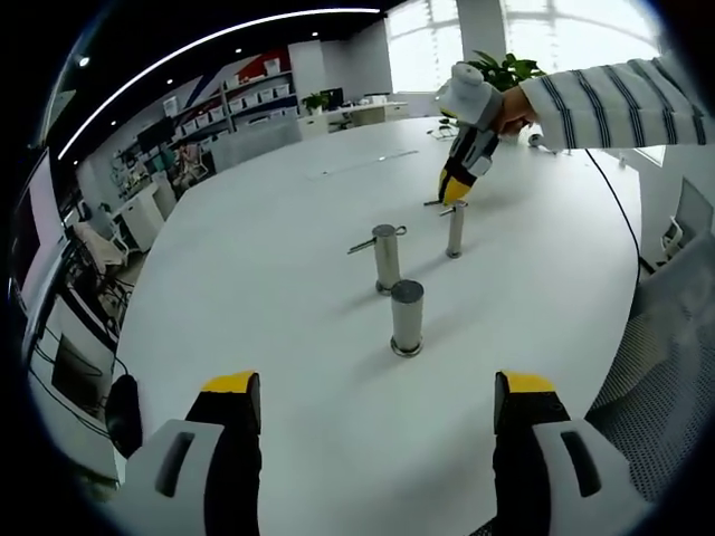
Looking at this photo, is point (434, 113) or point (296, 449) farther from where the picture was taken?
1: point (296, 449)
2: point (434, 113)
2
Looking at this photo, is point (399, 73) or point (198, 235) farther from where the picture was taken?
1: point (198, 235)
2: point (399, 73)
2
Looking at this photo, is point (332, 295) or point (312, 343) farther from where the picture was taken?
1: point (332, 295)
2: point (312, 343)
1
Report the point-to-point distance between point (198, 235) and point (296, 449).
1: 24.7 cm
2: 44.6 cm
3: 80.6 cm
2
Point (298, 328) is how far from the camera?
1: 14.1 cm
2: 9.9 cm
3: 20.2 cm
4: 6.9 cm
3
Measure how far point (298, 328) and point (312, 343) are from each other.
2.2 cm
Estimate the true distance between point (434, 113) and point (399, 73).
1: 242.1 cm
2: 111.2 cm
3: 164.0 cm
2
